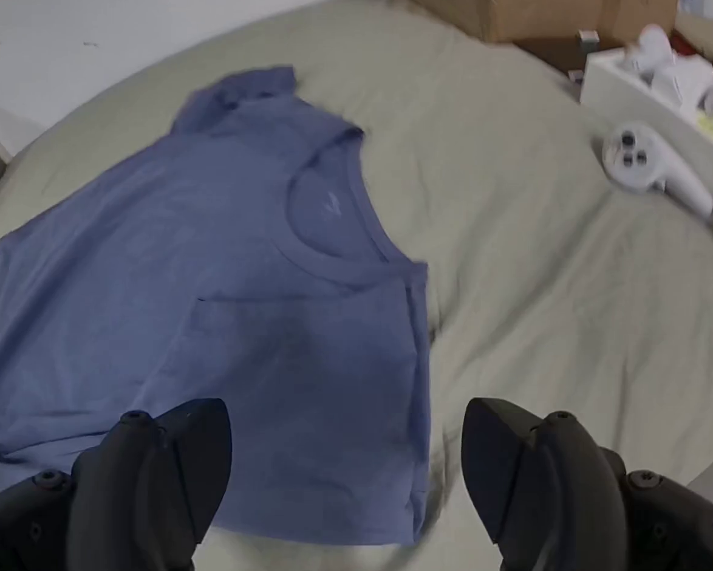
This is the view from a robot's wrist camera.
Depth estimate for the surface at (190, 231), please.
About 32cm

Depth estimate for the surface at (594, 397), please.
About 18cm

Depth estimate for the surface at (156, 358), please.
About 25cm

Depth estimate for the surface at (501, 195), please.
About 28cm

Depth estimate for the surface at (409, 143), please.
About 33cm

Depth estimate for the surface at (475, 341), please.
About 22cm

What distance separates the surface at (502, 236) from the camera?
About 25cm

